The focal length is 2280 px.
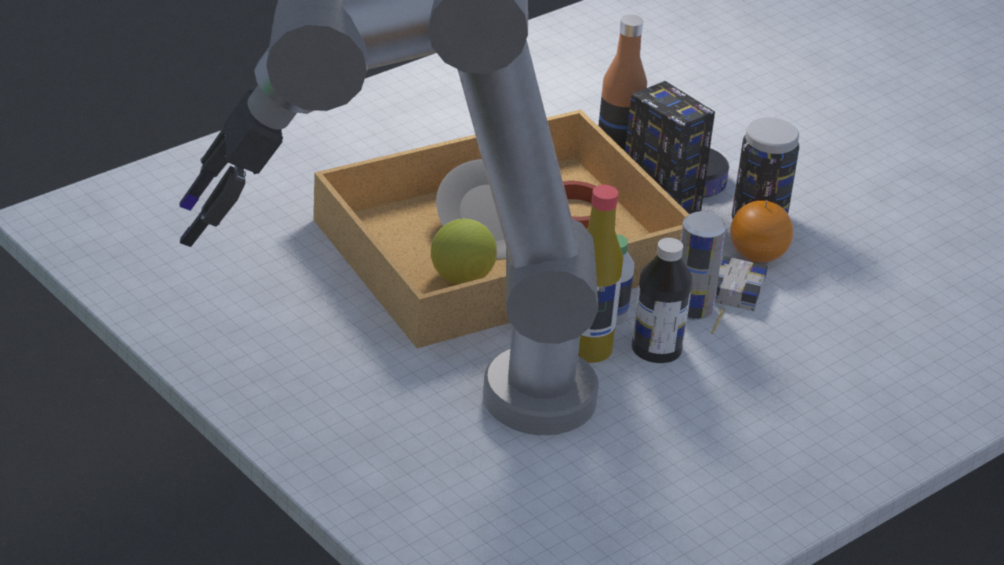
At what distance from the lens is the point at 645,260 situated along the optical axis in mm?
2896

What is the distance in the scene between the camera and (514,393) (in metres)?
2.669

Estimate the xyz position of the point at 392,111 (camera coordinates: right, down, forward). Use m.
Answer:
(-0.154, -0.241, 3.220)

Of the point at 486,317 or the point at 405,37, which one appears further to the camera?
the point at 486,317

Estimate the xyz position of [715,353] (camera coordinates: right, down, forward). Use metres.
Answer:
(0.264, 0.088, 2.814)

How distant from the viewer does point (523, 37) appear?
2361mm

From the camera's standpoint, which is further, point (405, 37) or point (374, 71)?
point (374, 71)

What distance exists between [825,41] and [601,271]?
917 mm

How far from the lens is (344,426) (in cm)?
265.5

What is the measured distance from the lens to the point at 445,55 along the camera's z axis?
2.374 meters

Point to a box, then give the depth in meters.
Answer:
(671, 141), 2.967 meters

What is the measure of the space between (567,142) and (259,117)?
0.773m

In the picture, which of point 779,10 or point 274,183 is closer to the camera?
point 274,183

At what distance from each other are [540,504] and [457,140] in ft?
2.119

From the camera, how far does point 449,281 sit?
2869 millimetres

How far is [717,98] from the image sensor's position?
3307 mm

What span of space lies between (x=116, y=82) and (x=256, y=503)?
4.377ft

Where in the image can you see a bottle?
(662, 305)

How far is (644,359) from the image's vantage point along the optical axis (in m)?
2.794
